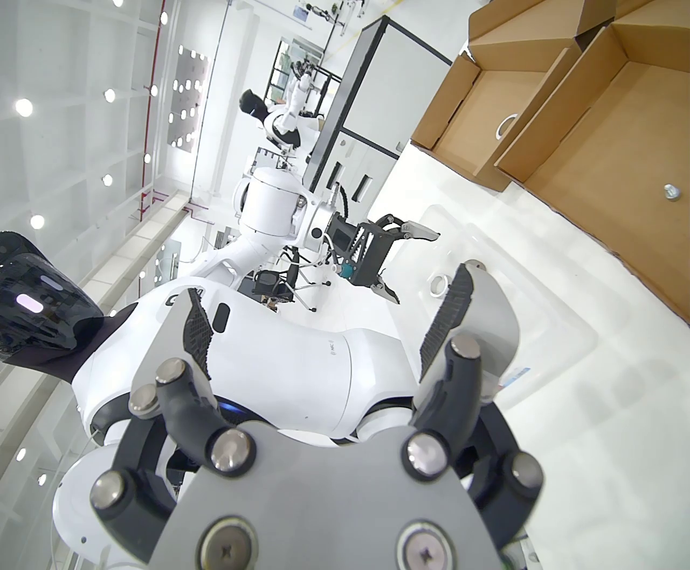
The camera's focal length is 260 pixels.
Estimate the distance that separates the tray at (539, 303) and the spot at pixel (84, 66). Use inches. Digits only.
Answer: 231.6
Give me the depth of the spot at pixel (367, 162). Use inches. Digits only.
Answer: 42.0
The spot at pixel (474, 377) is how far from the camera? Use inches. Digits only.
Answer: 2.6
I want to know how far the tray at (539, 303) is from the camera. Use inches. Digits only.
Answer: 13.1
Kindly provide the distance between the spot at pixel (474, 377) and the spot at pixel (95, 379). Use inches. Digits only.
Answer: 20.5
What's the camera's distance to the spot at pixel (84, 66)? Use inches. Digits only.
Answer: 136.2
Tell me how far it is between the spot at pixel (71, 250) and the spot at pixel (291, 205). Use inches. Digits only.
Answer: 233.7
